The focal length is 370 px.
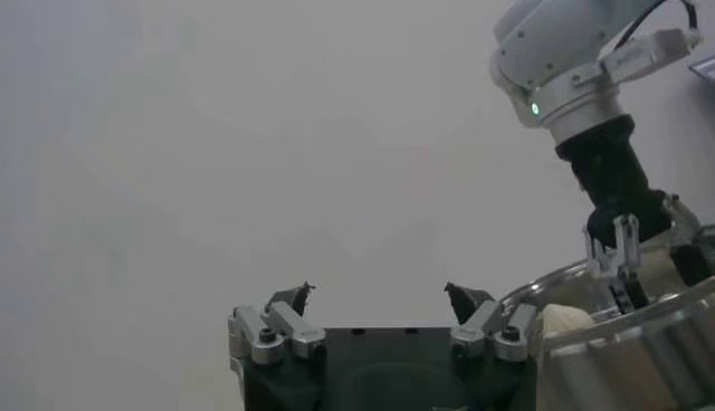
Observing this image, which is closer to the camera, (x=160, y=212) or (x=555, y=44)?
(x=555, y=44)

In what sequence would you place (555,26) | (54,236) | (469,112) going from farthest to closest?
1. (469,112)
2. (54,236)
3. (555,26)

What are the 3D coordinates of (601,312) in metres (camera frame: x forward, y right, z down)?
(0.465, 0.310, 0.134)

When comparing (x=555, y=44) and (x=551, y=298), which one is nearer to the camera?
(x=555, y=44)

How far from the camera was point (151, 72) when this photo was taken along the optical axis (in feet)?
2.432

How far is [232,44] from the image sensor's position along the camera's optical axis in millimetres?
779

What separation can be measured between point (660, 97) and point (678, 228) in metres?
0.840

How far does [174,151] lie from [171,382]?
426 mm

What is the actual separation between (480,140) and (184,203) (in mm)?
629

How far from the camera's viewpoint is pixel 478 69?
0.848 meters

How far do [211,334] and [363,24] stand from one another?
0.723 metres

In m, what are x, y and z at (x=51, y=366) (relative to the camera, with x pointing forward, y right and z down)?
(0.627, -0.529, 0.275)

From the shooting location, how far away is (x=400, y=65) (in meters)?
0.819

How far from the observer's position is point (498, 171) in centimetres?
80.1

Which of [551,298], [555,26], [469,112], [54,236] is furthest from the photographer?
[469,112]

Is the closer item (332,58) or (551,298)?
(551,298)

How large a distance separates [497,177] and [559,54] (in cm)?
51.0

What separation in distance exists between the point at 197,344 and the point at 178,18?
665 mm

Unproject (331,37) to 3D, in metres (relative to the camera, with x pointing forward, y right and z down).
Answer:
(0.813, -0.062, -0.376)

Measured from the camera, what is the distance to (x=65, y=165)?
27.12 inches

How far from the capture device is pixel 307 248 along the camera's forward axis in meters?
0.711

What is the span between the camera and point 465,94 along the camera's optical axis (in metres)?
0.830

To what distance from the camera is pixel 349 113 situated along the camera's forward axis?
779 mm
